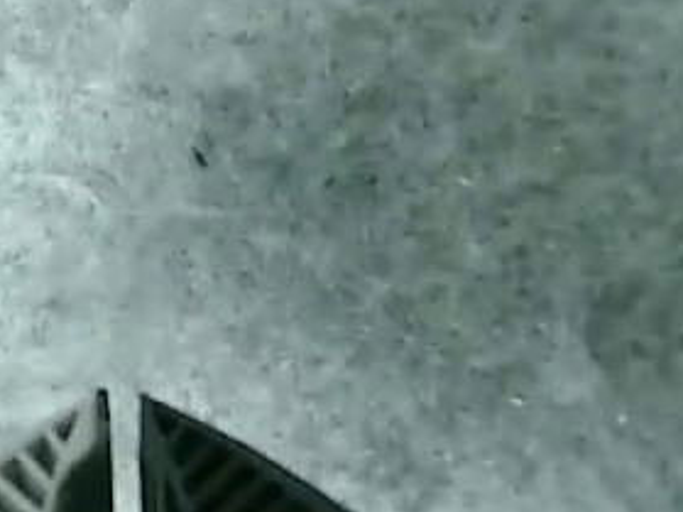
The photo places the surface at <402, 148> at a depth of 14.0 cm.
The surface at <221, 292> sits 14.7 cm from the camera.
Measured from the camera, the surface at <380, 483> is 14.6 cm away.
